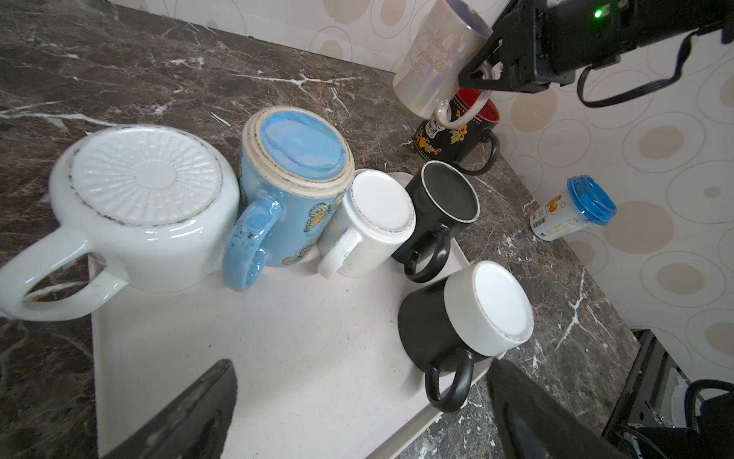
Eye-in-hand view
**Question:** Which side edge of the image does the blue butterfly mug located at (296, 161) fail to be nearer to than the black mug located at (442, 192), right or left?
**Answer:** right

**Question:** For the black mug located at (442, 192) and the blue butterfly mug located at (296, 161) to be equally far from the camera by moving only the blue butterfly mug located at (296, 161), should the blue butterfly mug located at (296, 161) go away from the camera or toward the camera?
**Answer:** away from the camera

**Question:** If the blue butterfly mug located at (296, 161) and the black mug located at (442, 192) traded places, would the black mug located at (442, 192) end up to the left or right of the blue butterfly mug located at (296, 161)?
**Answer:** left

